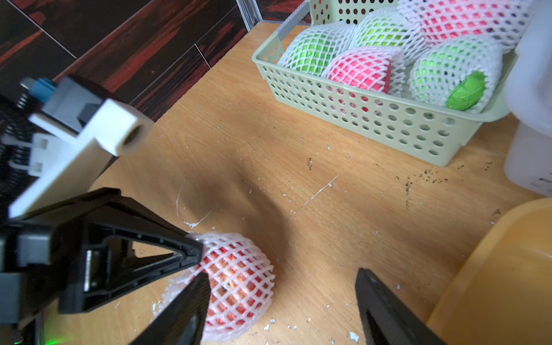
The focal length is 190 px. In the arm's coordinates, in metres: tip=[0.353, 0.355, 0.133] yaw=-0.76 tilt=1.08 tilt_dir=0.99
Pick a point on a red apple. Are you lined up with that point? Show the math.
Red apple: at (238, 286)
Going straight down, the gripper lands at: (320, 295)
Gap right in the picture: about -0.054 m
Gap up in the picture: about 0.002 m
Picture right, in the arm's axes = (cos(yaw), sin(yaw)) = (cos(-0.76), sin(-0.76)) = (0.725, -0.689)
Picture up, in the arm's axes = (-sin(yaw), cos(yaw)) = (0.689, 0.725)
Move = gap right * picture right + gap up * picture up = -0.054 * (0.725, -0.689) + 0.002 * (0.689, 0.725) = (-0.038, 0.039) m
Goal = tip + move = (0.353, 0.355) + (-0.038, 0.039) = (0.315, 0.394) m
Distance to move = sqrt((-0.038)^2 + 0.039^2) = 0.054 m
Lined up (within 0.02 m)? 0.054 >= 0.02, so no
